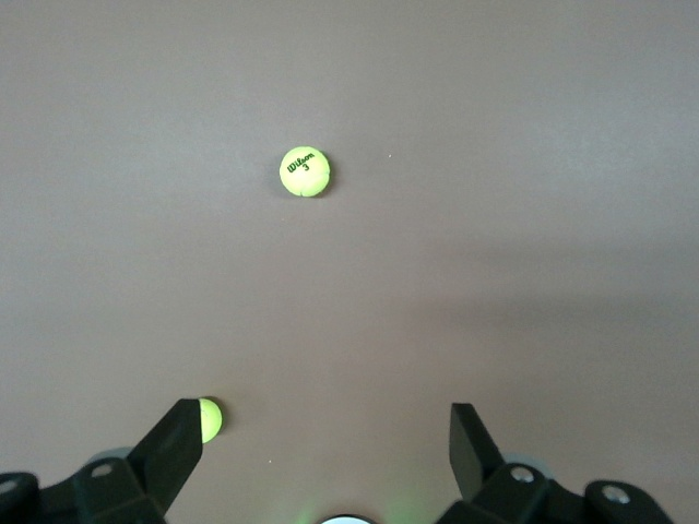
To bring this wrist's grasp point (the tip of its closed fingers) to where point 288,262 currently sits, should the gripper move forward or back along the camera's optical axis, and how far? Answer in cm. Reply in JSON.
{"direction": "forward", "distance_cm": 48.6}

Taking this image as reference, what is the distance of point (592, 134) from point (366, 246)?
36.2 centimetres

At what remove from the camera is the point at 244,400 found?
27.22 inches

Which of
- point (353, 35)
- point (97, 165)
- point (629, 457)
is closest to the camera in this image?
point (353, 35)

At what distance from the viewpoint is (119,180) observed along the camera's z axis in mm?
641

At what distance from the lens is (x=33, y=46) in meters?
0.614

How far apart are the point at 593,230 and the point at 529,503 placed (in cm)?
62.7

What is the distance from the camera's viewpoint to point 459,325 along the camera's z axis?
655 mm

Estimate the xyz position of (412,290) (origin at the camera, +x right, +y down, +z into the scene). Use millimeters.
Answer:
(91, 37, 650)

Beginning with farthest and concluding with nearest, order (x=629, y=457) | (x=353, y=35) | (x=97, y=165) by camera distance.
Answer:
(x=629, y=457) → (x=97, y=165) → (x=353, y=35)

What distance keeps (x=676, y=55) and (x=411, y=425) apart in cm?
66.1

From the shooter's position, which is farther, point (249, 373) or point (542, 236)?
point (249, 373)

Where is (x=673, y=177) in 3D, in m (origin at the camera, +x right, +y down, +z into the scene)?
(0.464, -0.129, 0.607)

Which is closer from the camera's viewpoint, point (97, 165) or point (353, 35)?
point (353, 35)

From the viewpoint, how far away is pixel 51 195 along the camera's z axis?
64.9 cm

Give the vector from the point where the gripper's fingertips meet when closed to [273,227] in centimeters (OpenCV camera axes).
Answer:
(-11.0, -12.2, 47.9)

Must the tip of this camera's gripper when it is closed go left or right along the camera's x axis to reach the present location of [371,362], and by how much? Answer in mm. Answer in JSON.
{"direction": "right", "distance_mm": 40}

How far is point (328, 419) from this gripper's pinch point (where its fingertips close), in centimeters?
56.0

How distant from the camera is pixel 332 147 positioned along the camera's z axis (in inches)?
24.41

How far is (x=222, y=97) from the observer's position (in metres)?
0.615

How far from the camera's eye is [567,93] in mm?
594

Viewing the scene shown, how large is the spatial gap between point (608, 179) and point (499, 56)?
0.238m

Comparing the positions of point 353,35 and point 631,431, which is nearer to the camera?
point 353,35

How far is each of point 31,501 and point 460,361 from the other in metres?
0.624

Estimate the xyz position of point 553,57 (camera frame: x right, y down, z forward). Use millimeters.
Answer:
(280, -293, 587)

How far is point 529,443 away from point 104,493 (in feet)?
2.359

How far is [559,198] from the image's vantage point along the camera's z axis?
24.33 inches
